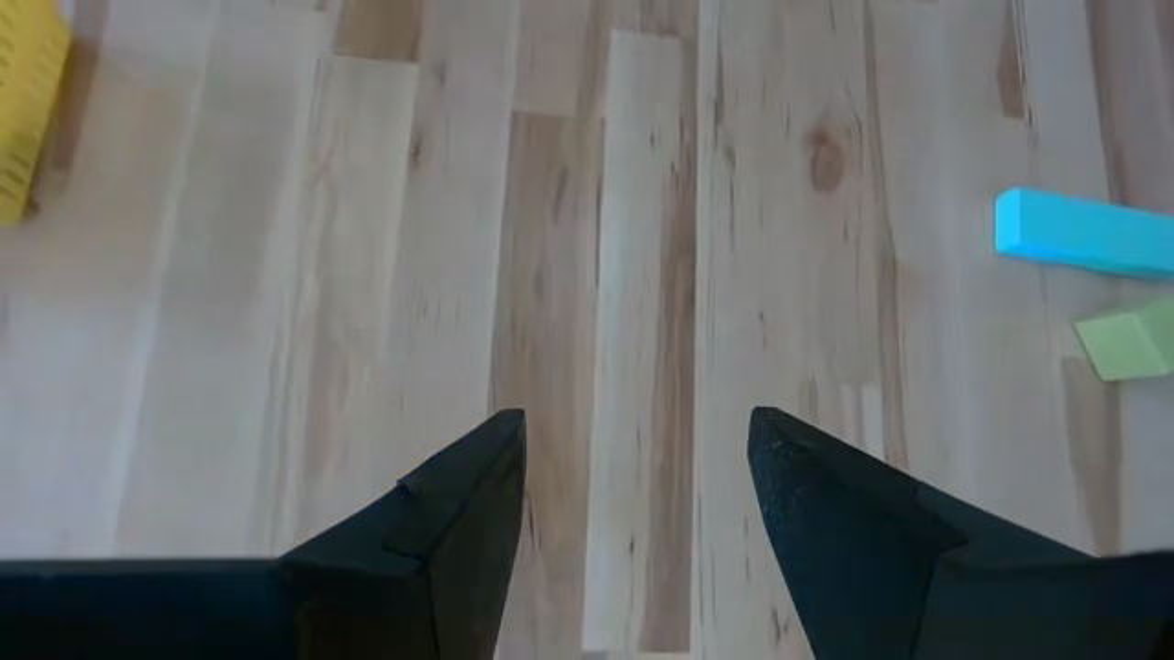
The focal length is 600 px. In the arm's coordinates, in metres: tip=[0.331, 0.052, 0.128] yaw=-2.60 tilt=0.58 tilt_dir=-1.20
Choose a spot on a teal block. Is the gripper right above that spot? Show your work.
Teal block: at (1061, 230)
Spot straight below the gripper: (579, 455)
Offset right in the image: about 0.233 m
Offset up in the image: about 0.106 m
Image right, in the arm's axes = (cos(yaw), sin(yaw)) = (cos(-2.60), sin(-2.60)) = (-0.857, -0.516)
Image up, in the arm's axes = (-sin(yaw), cos(yaw)) = (0.516, -0.857)
Move = offset right * image right + offset up * image up = 0.233 * (-0.857, -0.516) + 0.106 * (0.516, -0.857) = (-0.145, -0.211) m
Target = tip + move = (0.331, 0.052) + (-0.145, -0.211) = (0.186, -0.159) m
Distance to move = sqrt((-0.145)^2 + (-0.211)^2) = 0.256 m
Lined up (within 0.02 m)? 0.256 >= 0.02, so no
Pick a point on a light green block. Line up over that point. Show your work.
Light green block: at (1127, 338)
Spot straight below the gripper: (579, 455)
Offset right in the image: about 0.251 m
Offset up in the image: about 0.052 m
Image right, in the arm's axes = (cos(yaw), sin(yaw)) = (cos(-2.60), sin(-2.60)) = (-0.857, -0.516)
Image up, in the arm's axes = (-sin(yaw), cos(yaw)) = (0.516, -0.857)
Move = offset right * image right + offset up * image up = 0.251 * (-0.857, -0.516) + 0.052 * (0.516, -0.857) = (-0.188, -0.174) m
Target = tip + move = (0.331, 0.052) + (-0.188, -0.174) = (0.143, -0.122) m
Distance to move = sqrt((-0.188)^2 + (-0.174)^2) = 0.256 m
Lined up already (within 0.02 m)? 0.256 >= 0.02, so no
